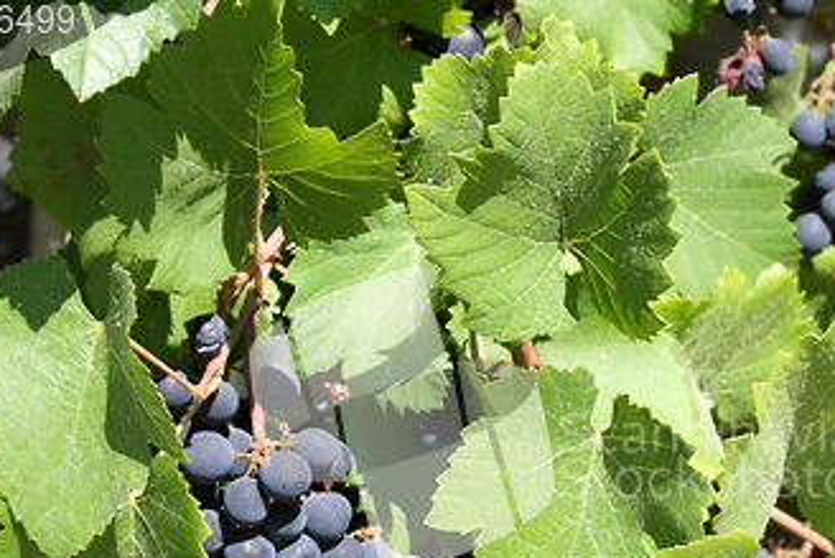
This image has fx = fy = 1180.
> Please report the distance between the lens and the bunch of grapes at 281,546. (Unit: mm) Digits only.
400
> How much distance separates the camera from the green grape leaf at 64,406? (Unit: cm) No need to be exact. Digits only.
36
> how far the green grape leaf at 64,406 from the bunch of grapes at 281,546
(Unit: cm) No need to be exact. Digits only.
8
